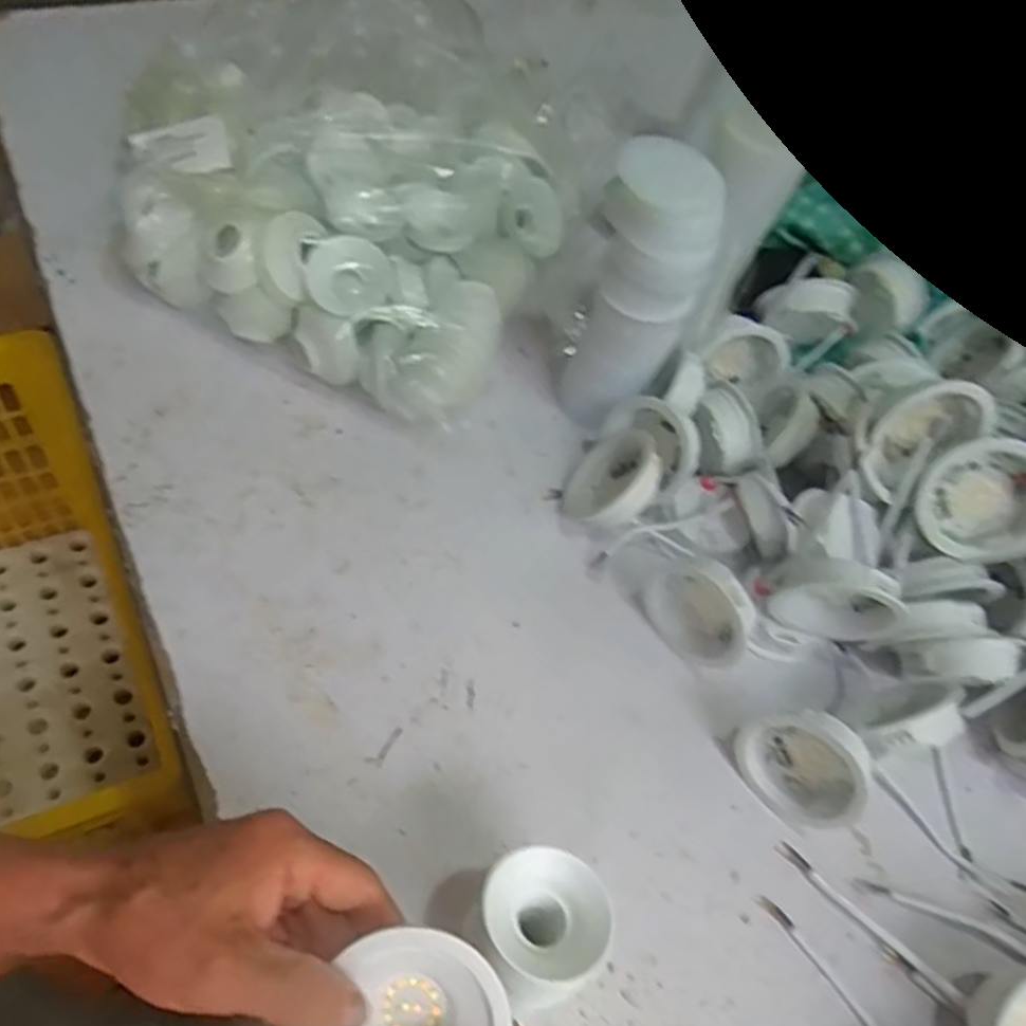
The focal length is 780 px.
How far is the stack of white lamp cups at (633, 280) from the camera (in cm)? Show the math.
Opposite edges: (664, 136), (593, 426)
Actual span ≈ 19.7 cm
Span in pixels = sqrt((664 - 593)^2 + (426 - 136)^2) = 299 px
Distance = focal length * actual span / span in pixels = 780 * 19.7 / 299 = 51.4 cm
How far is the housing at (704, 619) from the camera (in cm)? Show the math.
Opposite edges: (644, 613), (756, 613)
Actual span ≈ 6.8 cm
Span in pixels = 756 - 644 = 112 px
Distance = focal length * actual span / span in pixels = 780 * 6.8 / 112 = 47.4 cm
